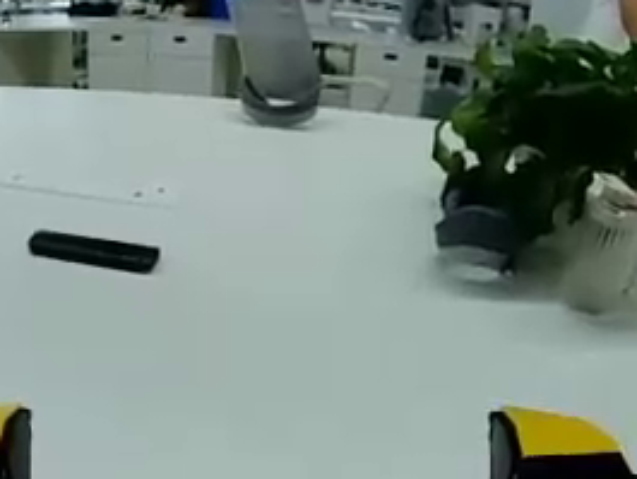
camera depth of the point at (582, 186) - 498 millimetres
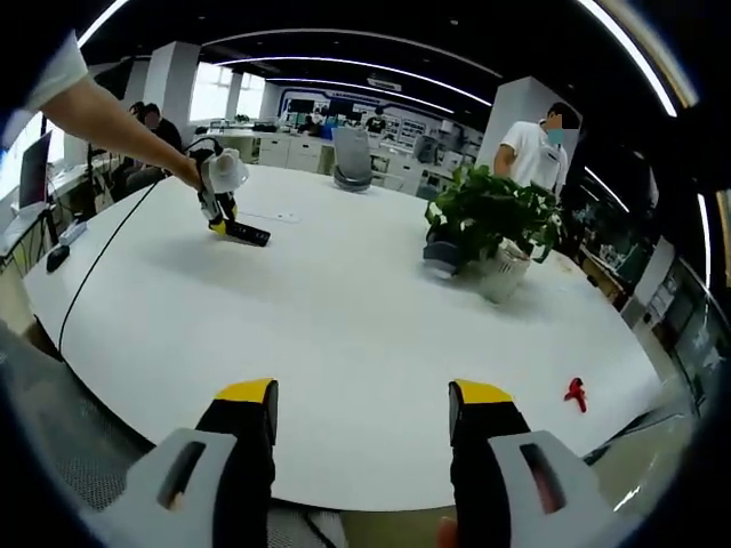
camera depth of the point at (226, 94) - 3460 millimetres
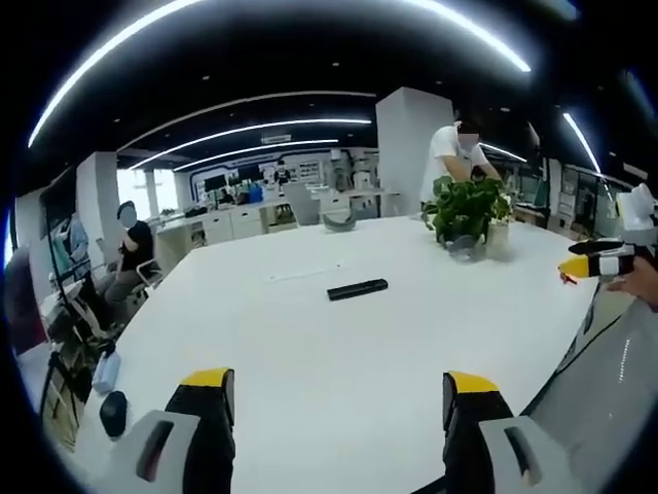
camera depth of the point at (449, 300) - 459 millimetres
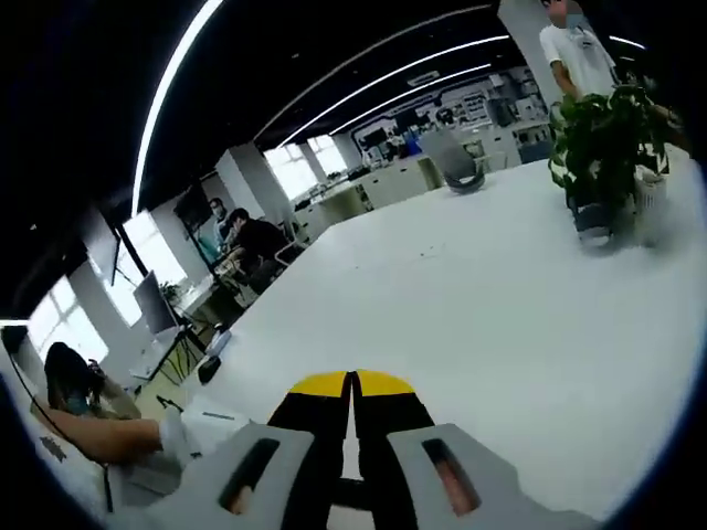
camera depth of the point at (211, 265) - 1835 millimetres
